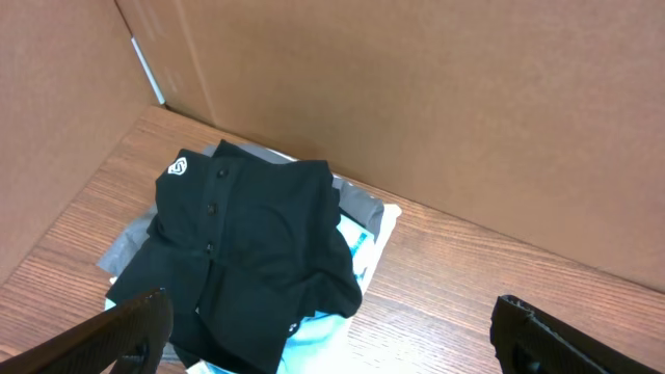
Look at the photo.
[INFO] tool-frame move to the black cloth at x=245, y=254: Left by 9 centimeters / down by 13 centimeters / forward by 20 centimeters.
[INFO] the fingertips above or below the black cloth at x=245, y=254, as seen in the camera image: Below.
